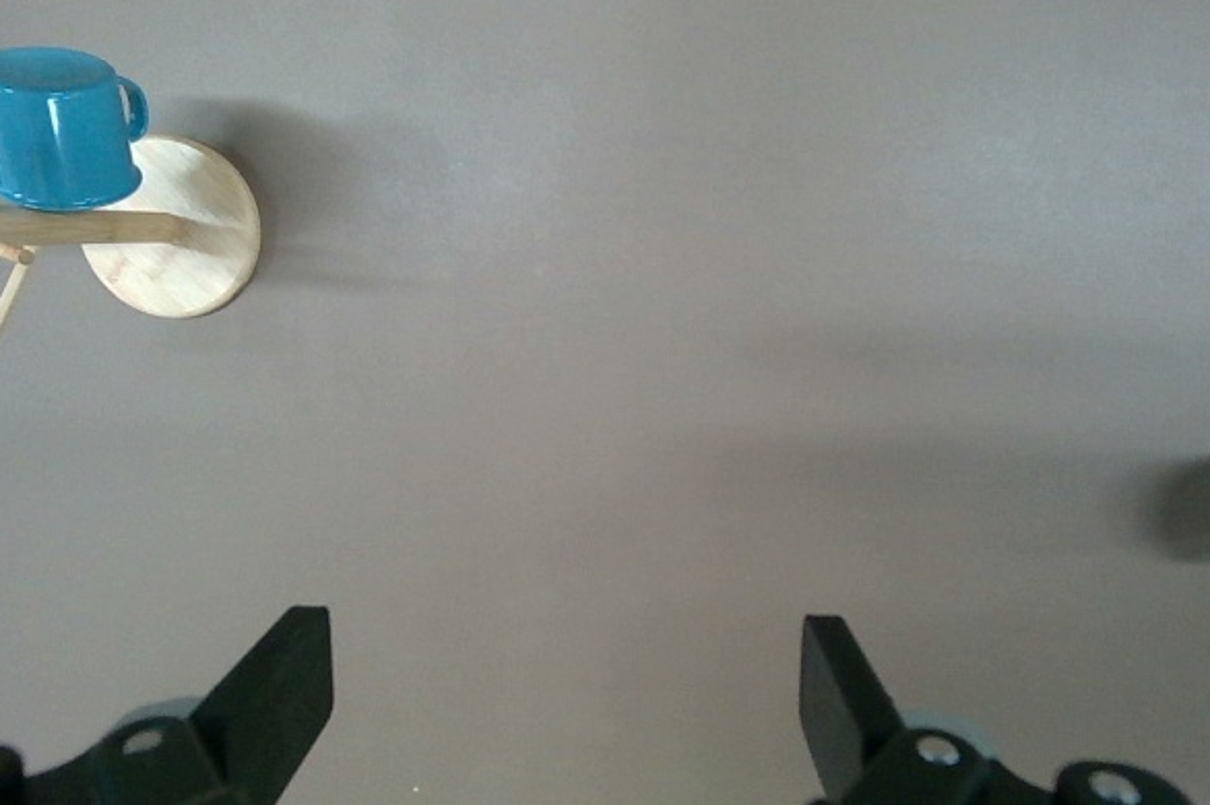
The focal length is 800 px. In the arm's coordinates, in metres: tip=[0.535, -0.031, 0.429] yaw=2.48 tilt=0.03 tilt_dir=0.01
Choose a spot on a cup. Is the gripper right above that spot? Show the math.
Cup: at (62, 116)
Spot straight below the gripper: (619, 378)
Error right in the image ≈ -0.290 m
Error up in the image ≈ 0.169 m
Image right, in the arm's axes = (cos(yaw), sin(yaw)) = (cos(2.48), sin(2.48)) = (-0.789, 0.614)
Image up, in the arm's axes = (-sin(yaw), cos(yaw)) = (-0.614, -0.789)
Move = error right × image right + error up × image up = -0.290 × (-0.789, 0.614) + 0.169 × (-0.614, -0.789) = (0.125, -0.311) m
Goal = tip + move = (0.535, -0.031) + (0.125, -0.311) = (0.660, -0.342) m
Length of the move = √(0.125² + (-0.311)²) = 0.335 m
Lined up (within 0.02 m)? 0.335 ≥ 0.02, so no
